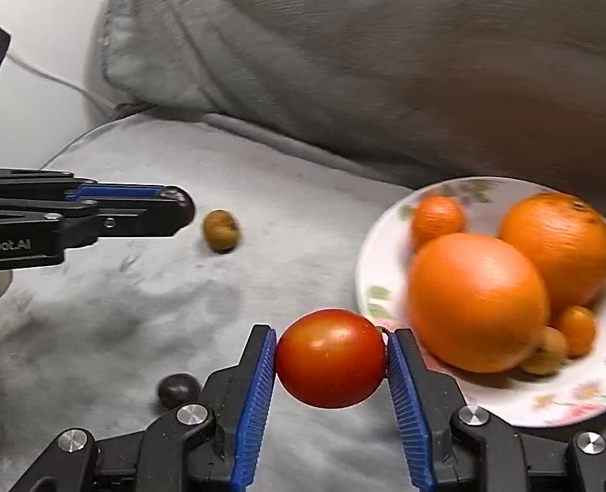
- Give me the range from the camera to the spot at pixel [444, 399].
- 8.1cm
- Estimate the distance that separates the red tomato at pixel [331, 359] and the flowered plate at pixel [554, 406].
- 11.9cm
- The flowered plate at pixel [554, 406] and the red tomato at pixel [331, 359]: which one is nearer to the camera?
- the red tomato
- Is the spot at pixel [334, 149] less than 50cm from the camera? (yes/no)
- yes
